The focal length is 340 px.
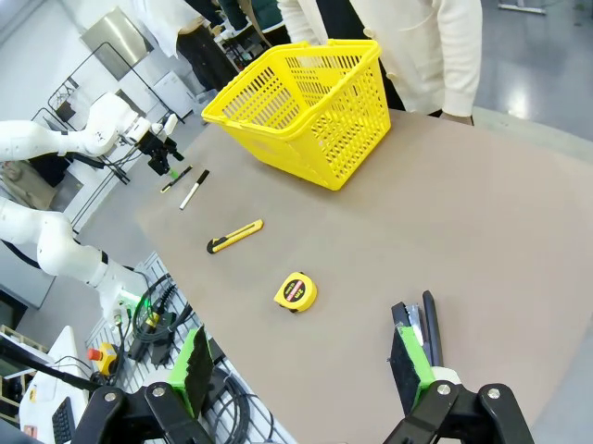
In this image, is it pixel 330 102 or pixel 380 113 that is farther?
pixel 380 113

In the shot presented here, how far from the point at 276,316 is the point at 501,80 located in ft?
6.936

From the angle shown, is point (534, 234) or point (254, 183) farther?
point (254, 183)

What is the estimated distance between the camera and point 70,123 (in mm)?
3346

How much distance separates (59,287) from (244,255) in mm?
4285

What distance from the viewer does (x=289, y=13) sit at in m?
0.735

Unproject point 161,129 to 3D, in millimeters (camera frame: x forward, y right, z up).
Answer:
(880, -385, 286)

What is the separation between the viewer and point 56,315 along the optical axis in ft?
10.588

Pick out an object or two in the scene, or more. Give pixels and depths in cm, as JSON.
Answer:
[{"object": "stapler", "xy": [428, 324], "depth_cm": 38.1}]

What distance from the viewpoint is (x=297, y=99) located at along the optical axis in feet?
2.649

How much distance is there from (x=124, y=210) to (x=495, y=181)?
3792 mm

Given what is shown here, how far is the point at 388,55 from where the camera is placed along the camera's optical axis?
0.647 metres

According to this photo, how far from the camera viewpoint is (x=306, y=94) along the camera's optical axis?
30.88 inches

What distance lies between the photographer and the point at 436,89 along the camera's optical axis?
26.42 inches

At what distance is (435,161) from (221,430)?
0.681 metres

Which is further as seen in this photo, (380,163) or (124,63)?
(124,63)

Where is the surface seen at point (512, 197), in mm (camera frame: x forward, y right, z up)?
(433, 326, 49)

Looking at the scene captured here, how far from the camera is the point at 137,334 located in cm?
86.6
